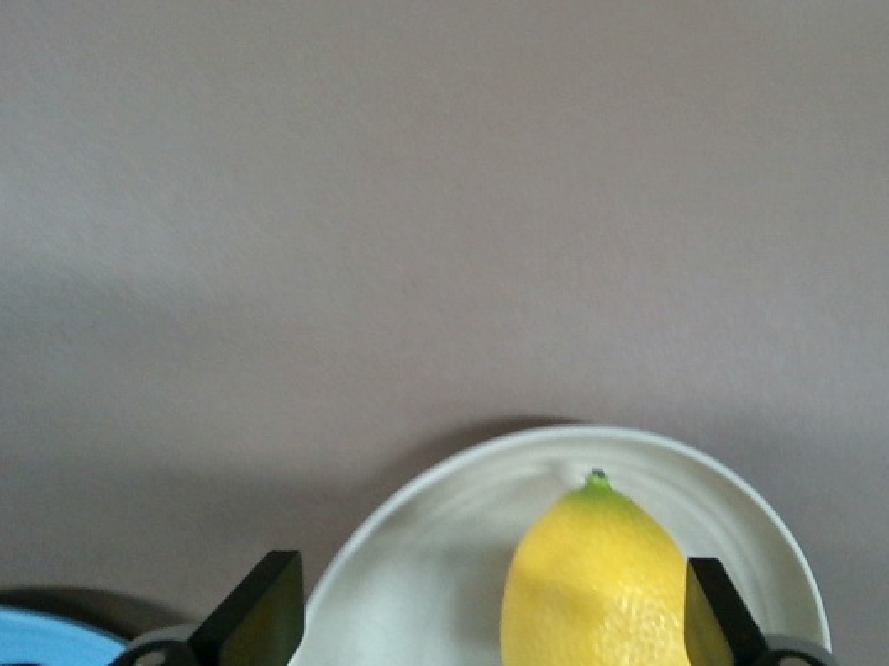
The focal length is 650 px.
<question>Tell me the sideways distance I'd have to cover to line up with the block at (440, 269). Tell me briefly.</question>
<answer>I can't see the block here.</answer>
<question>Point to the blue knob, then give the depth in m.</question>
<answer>There isn't a blue knob in this view.</answer>
